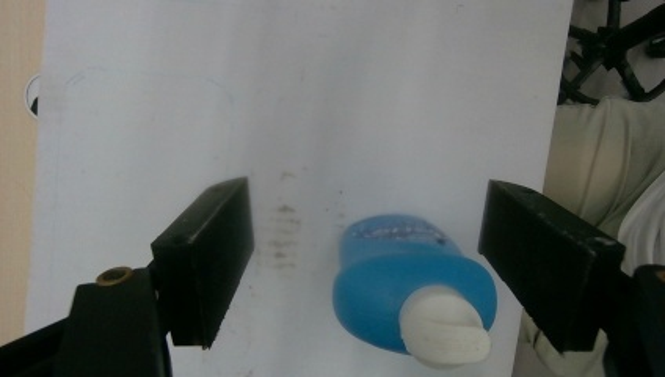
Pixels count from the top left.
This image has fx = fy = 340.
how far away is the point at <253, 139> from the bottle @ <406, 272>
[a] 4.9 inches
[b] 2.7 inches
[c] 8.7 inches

[c]

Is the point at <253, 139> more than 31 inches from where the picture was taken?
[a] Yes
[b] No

[b]

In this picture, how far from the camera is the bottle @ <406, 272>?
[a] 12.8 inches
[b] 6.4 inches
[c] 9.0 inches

[b]

